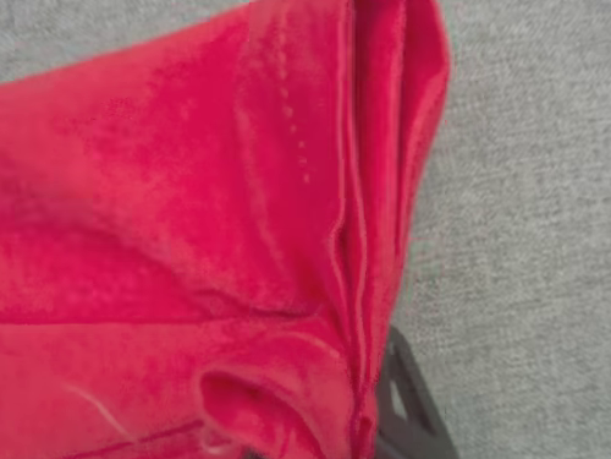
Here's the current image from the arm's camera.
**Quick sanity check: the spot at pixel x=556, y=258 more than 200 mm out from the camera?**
nope

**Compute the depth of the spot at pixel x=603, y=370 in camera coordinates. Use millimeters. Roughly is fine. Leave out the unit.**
105

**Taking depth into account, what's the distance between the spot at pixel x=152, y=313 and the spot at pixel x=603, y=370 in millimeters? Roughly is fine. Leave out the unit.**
82

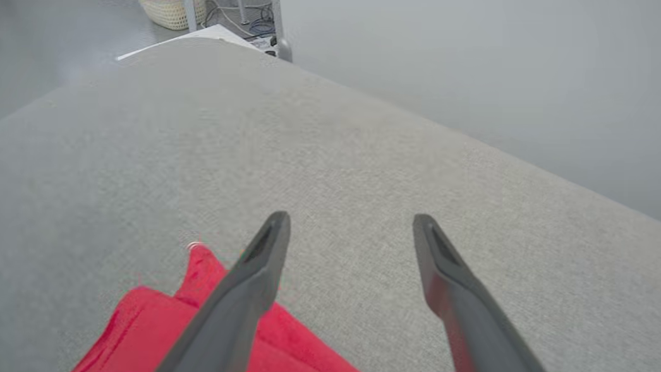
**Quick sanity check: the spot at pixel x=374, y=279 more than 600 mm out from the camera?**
nope

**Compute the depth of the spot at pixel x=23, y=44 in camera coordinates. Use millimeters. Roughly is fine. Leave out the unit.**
1388

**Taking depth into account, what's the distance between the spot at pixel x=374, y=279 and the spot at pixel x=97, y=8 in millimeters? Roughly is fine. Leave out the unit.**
2099

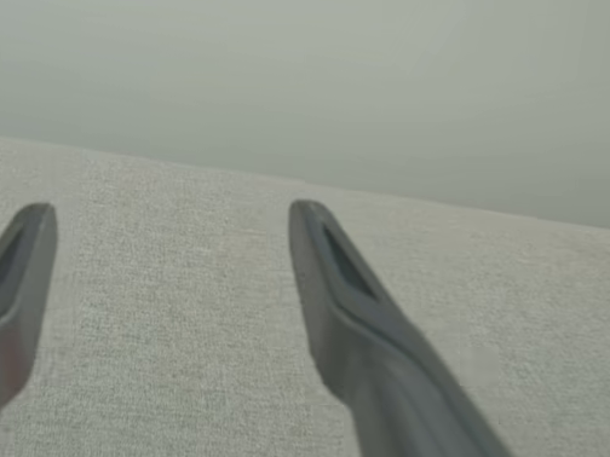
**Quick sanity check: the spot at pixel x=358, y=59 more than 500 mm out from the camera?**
yep

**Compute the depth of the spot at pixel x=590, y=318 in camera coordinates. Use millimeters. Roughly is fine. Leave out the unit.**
439

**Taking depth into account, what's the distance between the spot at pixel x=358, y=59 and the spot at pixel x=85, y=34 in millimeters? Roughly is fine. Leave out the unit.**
304

